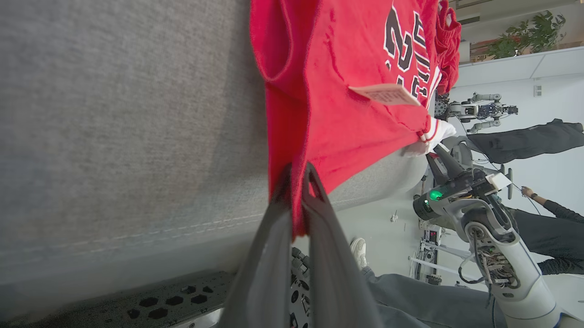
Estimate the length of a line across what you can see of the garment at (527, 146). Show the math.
Physical span ≈ 20.4 cm
Endpoints: (524, 128), (530, 157)
Span in pixels = √((530 − 524)² + (157 − 128)²) = 30 px
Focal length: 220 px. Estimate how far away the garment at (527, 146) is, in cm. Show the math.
Depth = focal length × physical span / span in pixels = 220 × 20.4 / 30 = 149.6 cm
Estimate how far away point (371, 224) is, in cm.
120.3
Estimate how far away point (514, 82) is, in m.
2.67
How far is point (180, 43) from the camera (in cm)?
7.3
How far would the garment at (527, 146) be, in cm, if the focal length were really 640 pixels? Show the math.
Depth = focal length × physical span / span in pixels = 640 × 20.4 / 30 = 435.2 cm
